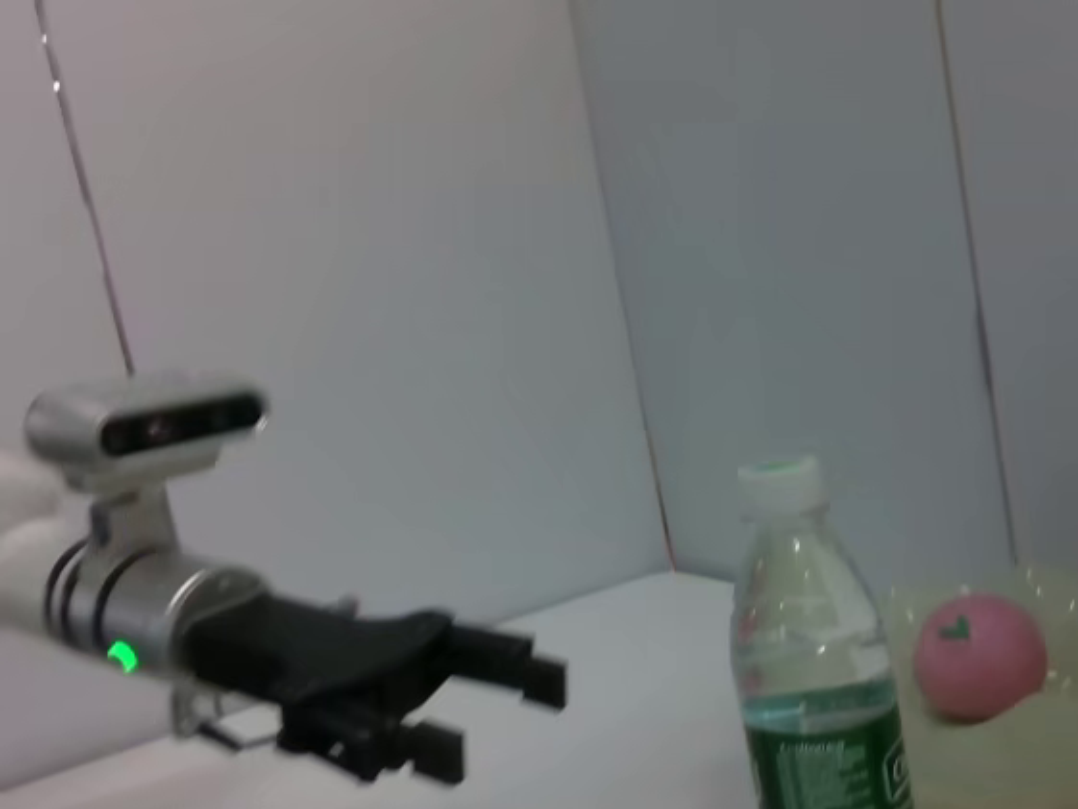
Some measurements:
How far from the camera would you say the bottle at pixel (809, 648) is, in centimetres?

Approximately 42.1 centimetres.

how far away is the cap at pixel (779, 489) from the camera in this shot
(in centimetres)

Approximately 42.0 centimetres.

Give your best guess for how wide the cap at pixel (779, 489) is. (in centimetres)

Approximately 1.9 centimetres.

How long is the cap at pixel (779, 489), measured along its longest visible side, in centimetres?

Approximately 2.8 centimetres.

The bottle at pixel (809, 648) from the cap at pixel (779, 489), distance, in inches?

Approximately 2.3 inches.

